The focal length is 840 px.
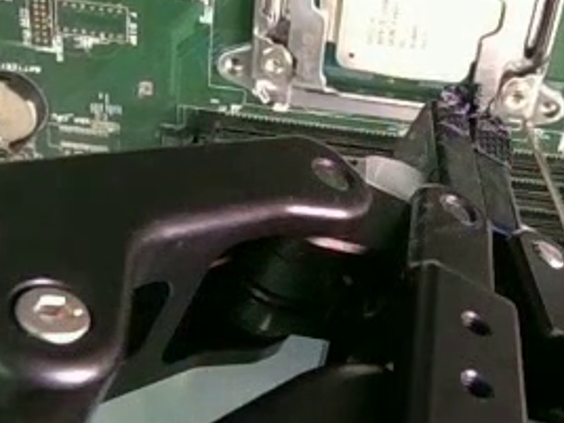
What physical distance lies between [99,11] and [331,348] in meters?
0.158

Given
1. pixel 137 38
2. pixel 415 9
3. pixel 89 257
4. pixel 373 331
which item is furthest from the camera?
pixel 137 38

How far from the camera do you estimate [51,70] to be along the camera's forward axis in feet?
0.829

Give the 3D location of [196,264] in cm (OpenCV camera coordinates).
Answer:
(-0.9, 0.6, 9.7)

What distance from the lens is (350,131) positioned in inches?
9.91

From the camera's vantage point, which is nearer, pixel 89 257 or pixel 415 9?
pixel 89 257

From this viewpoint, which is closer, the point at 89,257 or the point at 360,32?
the point at 89,257

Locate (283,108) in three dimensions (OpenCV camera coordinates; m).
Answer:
(0.001, -0.030, 0.246)

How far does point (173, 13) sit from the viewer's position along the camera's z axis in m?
0.239

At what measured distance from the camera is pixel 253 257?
0.107m

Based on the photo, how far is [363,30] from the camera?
0.226 meters

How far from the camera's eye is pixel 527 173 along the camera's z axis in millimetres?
248

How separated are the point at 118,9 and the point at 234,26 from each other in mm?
32

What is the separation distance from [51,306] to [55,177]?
2.0 centimetres

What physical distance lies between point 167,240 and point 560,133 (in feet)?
0.605

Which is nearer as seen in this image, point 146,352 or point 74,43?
point 146,352

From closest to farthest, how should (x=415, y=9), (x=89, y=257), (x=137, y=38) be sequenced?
(x=89, y=257)
(x=415, y=9)
(x=137, y=38)

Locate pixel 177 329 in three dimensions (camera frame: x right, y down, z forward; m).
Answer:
(-0.013, 0.015, 0.107)

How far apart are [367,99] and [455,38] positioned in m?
0.033

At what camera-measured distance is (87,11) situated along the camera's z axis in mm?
242

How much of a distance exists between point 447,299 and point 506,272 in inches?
1.14

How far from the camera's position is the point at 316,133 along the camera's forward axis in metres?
0.253

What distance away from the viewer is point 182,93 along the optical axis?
0.827 feet
